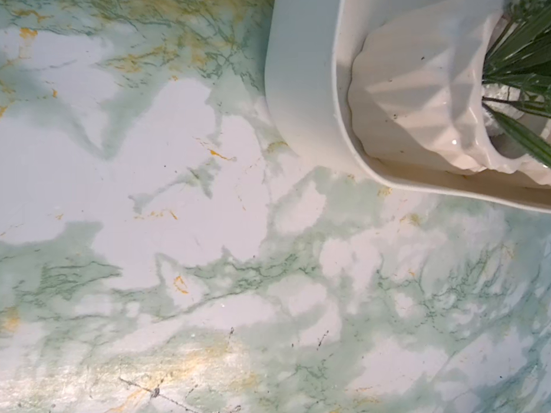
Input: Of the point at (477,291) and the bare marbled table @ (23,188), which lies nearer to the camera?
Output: The bare marbled table @ (23,188) is closest.
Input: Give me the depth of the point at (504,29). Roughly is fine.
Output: 20 centimetres from the camera.
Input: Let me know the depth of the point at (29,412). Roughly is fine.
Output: Maybe 19 centimetres.
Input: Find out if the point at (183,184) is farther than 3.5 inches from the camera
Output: Yes.
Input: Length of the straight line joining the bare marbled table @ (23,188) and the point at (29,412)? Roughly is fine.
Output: ~11 centimetres
